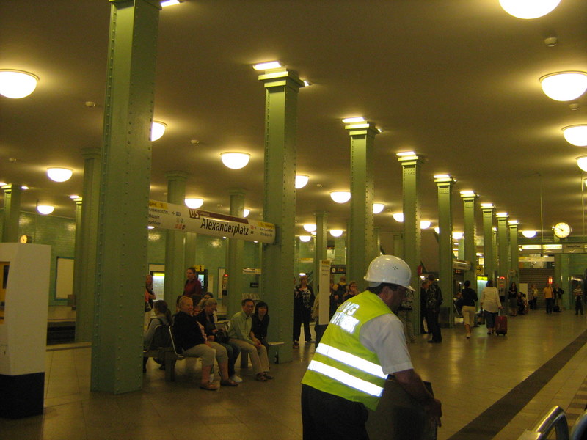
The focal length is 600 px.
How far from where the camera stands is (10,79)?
36.4 ft

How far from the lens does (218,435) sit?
566 cm

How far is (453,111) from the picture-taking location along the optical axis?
13.5 meters

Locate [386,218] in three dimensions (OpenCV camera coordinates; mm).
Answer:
(5378, -64, 34875)

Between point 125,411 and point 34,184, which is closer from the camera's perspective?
point 125,411

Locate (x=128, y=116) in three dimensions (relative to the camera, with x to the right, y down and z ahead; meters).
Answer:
(-2.08, -1.30, 7.62)

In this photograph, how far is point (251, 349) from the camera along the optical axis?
353 inches

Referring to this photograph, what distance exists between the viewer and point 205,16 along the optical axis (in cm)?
896

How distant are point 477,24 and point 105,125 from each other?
5.60 meters

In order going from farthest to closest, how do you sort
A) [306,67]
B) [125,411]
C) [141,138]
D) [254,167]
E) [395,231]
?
[395,231] > [254,167] > [306,67] > [141,138] > [125,411]

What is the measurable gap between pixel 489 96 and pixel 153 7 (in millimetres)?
7387

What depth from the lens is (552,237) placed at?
41375 millimetres

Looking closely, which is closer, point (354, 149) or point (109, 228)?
point (109, 228)

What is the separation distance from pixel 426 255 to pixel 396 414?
26.9 m

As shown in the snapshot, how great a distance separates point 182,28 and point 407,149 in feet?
30.7

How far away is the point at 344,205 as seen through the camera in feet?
97.5

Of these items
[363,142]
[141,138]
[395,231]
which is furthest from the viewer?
[395,231]

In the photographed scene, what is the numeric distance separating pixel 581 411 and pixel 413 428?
5145 mm

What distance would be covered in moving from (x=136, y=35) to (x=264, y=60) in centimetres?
331

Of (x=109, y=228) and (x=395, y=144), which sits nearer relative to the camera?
(x=109, y=228)

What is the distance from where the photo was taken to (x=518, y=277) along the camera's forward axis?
35.1 meters

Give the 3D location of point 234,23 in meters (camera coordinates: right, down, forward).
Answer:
(-0.90, -3.00, 9.20)

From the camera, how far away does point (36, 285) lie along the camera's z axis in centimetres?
642
